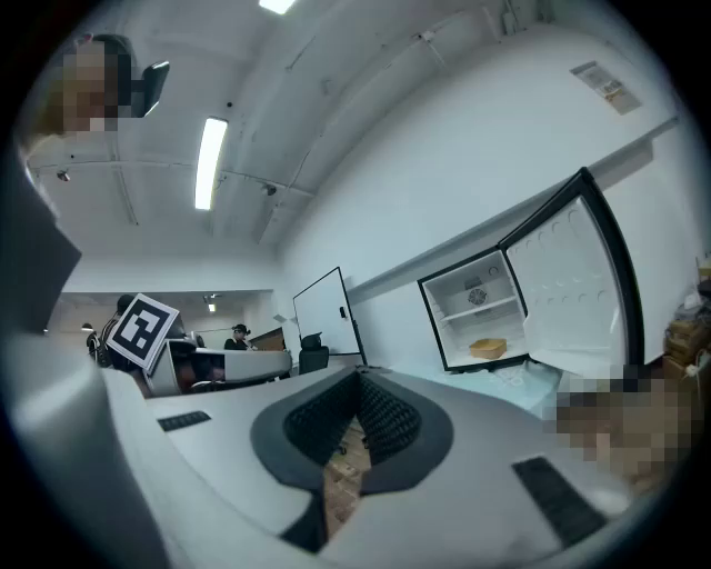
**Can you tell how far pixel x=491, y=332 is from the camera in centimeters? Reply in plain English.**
The depth of pixel x=491, y=332 is 70 cm.

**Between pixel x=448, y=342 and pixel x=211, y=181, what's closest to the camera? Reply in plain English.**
Of pixel x=448, y=342 and pixel x=211, y=181, the one in front from the camera's view is pixel x=448, y=342.

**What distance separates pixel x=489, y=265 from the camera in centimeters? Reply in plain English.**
Relative to the camera, pixel x=489, y=265 sits at a depth of 71 cm.

